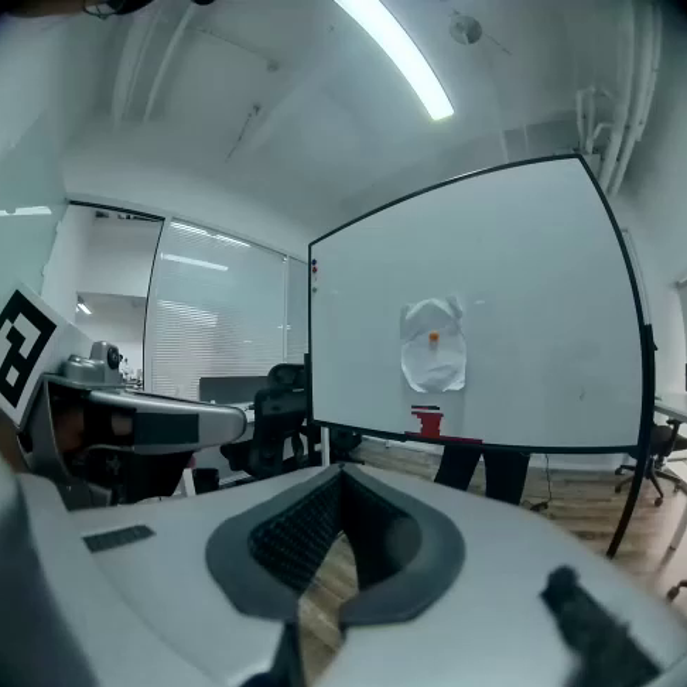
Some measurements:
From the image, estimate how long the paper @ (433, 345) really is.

About 29.6 centimetres

